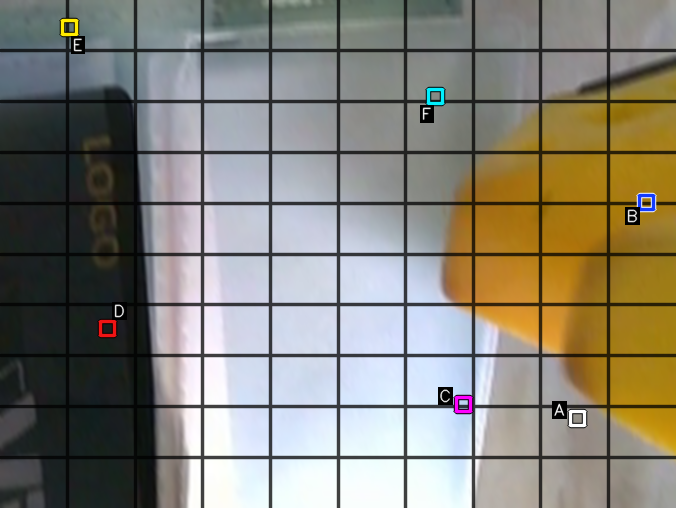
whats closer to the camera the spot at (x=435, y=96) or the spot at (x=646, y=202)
the spot at (x=646, y=202)

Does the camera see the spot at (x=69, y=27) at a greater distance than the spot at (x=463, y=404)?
nope

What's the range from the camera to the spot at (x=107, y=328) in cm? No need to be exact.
11 centimetres

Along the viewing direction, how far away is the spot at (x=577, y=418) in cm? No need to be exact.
26 centimetres

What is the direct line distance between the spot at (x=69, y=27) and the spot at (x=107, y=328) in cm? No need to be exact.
4 centimetres

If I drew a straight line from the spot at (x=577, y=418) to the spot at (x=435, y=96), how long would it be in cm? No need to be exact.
12 centimetres

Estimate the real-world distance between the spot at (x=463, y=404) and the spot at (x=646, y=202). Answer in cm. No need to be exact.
8 centimetres

